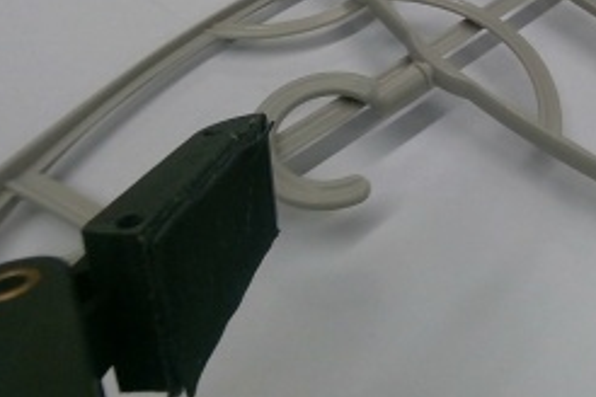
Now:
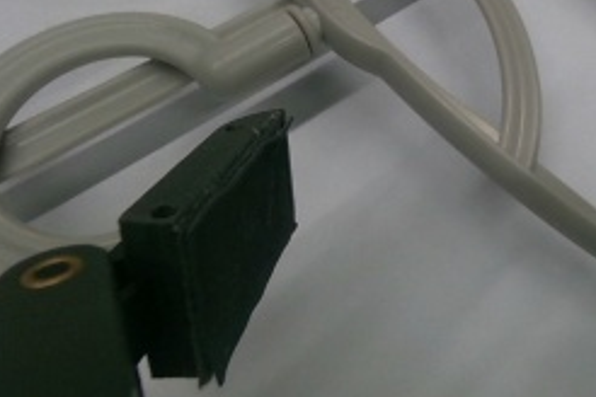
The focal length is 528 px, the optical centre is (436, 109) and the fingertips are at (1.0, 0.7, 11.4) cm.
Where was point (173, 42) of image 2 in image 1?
[353, 85]
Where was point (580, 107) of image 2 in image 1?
[587, 115]
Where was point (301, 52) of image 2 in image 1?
[423, 86]
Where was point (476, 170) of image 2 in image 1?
[530, 146]
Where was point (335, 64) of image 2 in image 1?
[437, 95]
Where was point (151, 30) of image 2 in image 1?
[340, 80]
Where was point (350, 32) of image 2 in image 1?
[450, 74]
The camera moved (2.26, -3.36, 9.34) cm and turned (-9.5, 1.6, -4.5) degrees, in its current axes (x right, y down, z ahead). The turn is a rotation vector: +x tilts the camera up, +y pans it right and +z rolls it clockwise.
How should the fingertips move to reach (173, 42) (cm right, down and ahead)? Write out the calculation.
Match in image 1: (353, 85)
Lens distortion: small
Without the rotation = (353, 85) rotated by (9.5, -1.6, 4.5) degrees = (341, -12)
Disparity in x = 341 - 173 = 168 px
Pixels from centre = 341 - 436 = -95 px
Depth = (focal length × move right - pixels from centre × move ahead) / disparity = (528 × 2.26 - (-95) × 9.34) / 168 = (1193.28 - (-887.3)) / 168 = 2080.58 / 168 = 12.4 cm
Right of the camera = (x - centre x) × depth / focal length = (173 - 436) × 12.4 / 528 = -6.2 cm
Down from the camera = (y - centre y) × depth / focal length = (42 - 109) × 12.4 / 528 = -1.6 cm
Offset = (right, down, depth) - fingertips = (-6.2, -1.6, 12.4) - (1.0, 0.7, 11.4) = (-7.2, -2.3, 1.0) cm
Between the fingers? no
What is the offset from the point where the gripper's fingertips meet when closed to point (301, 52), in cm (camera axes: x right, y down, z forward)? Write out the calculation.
Match in image 1: (423, 86)
Lens distortion: small
Without the rotation = (423, 86) rotated by (9.5, -1.6, 4.5) degrees = (413, -5)
Disparity in x = 413 - 301 = 112 px
Pixels from centre = 413 - 436 = -23 px
Depth = (focal length × move right - pixels from centre × move ahead) / disparity = (528 × 2.26 - (-23) × 9.34) / 112 = (1193.28 - (-214.82)) / 112 = 1408.1 / 112 = 12.6 cm
Right of the camera = (x - centre x) × depth / focal length = (301 - 436) × 12.6 / 528 = -3.2 cm
Down from the camera = (y - centre y) × depth / focal length = (52 - 109) × 12.6 / 528 = -1.4 cm
Offset = (right, down, depth) - fingertips = (-3.2, -1.4, 12.6) - (1.0, 0.7, 11.4) = (-4.2, -2.1, 1.2) cm
Between the fingers? no
